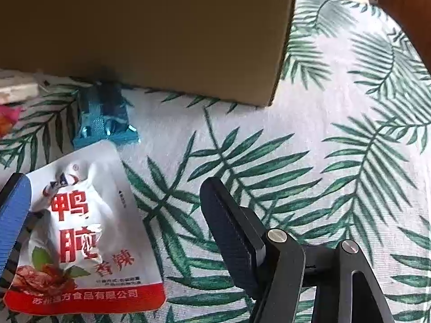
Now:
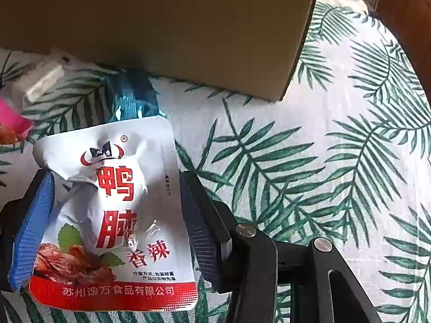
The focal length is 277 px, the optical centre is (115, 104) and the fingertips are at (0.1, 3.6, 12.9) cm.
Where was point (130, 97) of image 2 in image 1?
[97, 113]
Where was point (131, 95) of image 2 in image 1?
[98, 111]
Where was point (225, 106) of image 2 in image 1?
[206, 115]
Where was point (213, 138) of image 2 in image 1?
[191, 152]
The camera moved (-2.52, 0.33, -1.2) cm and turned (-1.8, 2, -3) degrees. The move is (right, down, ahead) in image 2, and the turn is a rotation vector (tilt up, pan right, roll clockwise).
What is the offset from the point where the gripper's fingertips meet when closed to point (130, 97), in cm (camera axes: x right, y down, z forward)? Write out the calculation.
In image 1: (97, 113)
Lens distortion: small
With the camera's turn undone = (97, 113) rotated by (1.8, -2, 3) degrees = (87, 103)
Disparity in x = 87 − 130 = -43 px
Pixels from centre = 87 − 115 = -28 px
Depth = (focal length × move right − pixels from centre × move ahead) / disparity = (277 × (-2.52) − (-28) × (-1.2)) / (-43) = (-698.04 − 33.6) / (-43) = -731.64 / (-43) = 17.0 cm
Right of the camera = (x − centre x) × depth / focal length = (130 − 115) × 17.0 / 277 = 0.9 cm
Down from the camera = (y − centre y) × depth / focal length = (97 − 104) × 17.0 / 277 = -0.4 cm
From the fingertips = (right, down, depth) − fingertips = (0.9, -0.4, 17.0) − (0.1, 3.6, 12.9) = (0.8, -4.0, 4.1) cm
Is that point where the fingertips would close? no
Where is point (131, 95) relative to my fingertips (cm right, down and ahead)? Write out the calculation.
In image 1: (98, 111)
Lens distortion: small
With the camera's turn undone = (98, 111) rotated by (1.8, -2, 3) degrees = (88, 101)
Disparity in x = 88 − 131 = -43 px
Pixels from centre = 88 − 115 = -27 px
Depth = (focal length × move right − pixels from centre × move ahead) / disparity = (277 × (-2.52) − (-27) × (-1.2)) / (-43) = (-698.04 − 32.4) / (-43) = -730.44 / (-43) = 17.0 cm
Right of the camera = (x − centre x) × depth / focal length = (131 − 115) × 17.0 / 277 = 1.0 cm
Down from the camera = (y − centre y) × depth / focal length = (95 − 104) × 17.0 / 277 = -0.6 cm
From the fingertips = (right, down, depth) − fingertips = (1.0, -0.6, 17.0) − (0.1, 3.6, 12.9) = (0.9, -4.2, 4.1) cm
Is that point where the fingertips would close? no
